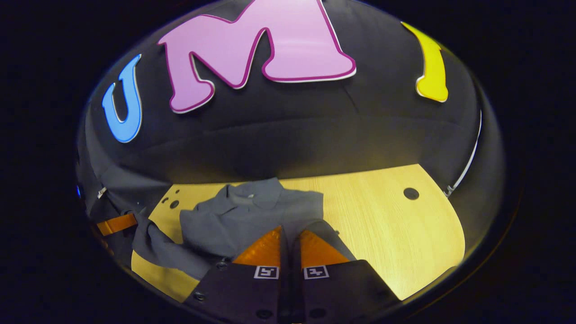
I'd like the distance from the camera to pixel (328, 78). Reply in plain English. The camera's distance to pixel (328, 78) comes out to 19.2 centimetres.
Checking: how far is pixel (177, 173) from my camera right now? Reply in plain English. The camera sees pixel (177, 173) at a depth of 44.4 centimetres.
Judging from the image, how far is pixel (328, 78) from pixel (179, 236)? Reply in plain English. The 3D distance between pixel (328, 78) and pixel (179, 236) comes to 60.7 centimetres.
How far off is pixel (263, 148) from whoever took this picture? Reply in plain English. Relative to the camera, pixel (263, 148) sits at a depth of 34.2 centimetres.
For my depth test, please say which of pixel (245, 118) and pixel (400, 197) is the farther object. Reply in plain English. Between pixel (400, 197) and pixel (245, 118), the one that lies farther from the camera is pixel (400, 197).
What's the range from the camera to pixel (179, 236)? Reply in plain English. The distance between the lens and pixel (179, 236) is 30.8 centimetres.
